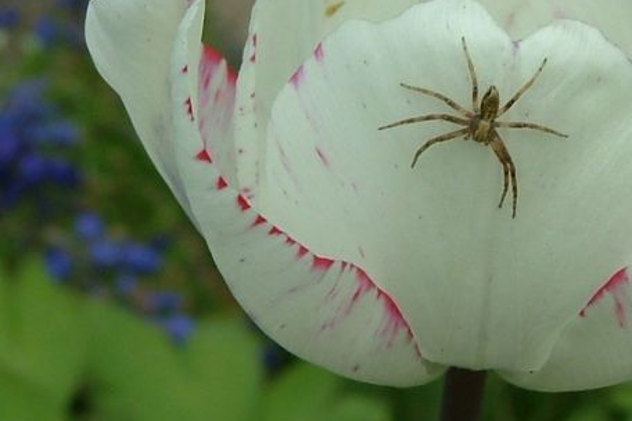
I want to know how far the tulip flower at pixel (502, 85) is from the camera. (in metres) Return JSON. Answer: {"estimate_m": 0.254}
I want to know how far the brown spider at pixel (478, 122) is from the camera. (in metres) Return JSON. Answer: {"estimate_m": 0.253}
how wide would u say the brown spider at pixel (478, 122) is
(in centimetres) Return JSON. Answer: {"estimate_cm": 1.5}
